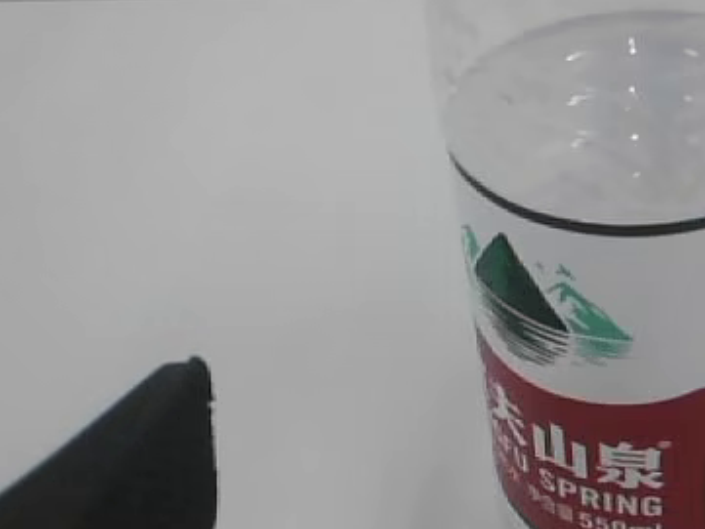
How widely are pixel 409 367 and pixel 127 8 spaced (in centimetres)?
31.0

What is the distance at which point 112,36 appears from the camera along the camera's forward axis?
492 mm

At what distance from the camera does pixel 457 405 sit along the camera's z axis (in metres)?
0.273

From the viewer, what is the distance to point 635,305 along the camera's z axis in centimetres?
14.1

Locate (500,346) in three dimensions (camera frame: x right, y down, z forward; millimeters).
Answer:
(26, 14, 167)

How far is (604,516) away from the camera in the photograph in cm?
17.8

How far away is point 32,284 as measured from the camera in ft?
1.159

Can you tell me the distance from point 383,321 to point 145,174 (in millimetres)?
138

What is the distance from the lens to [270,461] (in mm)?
272

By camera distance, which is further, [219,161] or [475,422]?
[219,161]

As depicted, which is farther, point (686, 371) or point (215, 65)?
point (215, 65)

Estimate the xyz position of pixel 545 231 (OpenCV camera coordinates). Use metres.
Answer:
(0.028, -0.005, 0.139)

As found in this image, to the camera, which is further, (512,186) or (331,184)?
(331,184)

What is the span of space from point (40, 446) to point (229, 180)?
4.95 inches

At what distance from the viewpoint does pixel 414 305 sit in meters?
0.307

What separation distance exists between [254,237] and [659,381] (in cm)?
21.7

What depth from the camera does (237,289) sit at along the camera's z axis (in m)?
0.329

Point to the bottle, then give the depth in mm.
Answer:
[637, 272], 137 mm
